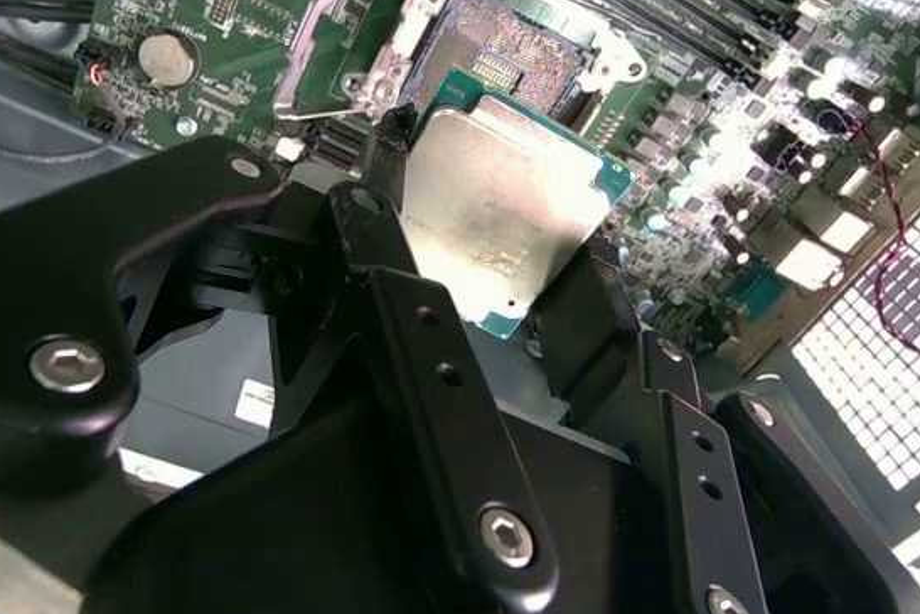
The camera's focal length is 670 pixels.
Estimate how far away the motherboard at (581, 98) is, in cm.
26.6
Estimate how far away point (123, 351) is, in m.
0.07
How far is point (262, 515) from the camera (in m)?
0.06
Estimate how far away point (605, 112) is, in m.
0.27
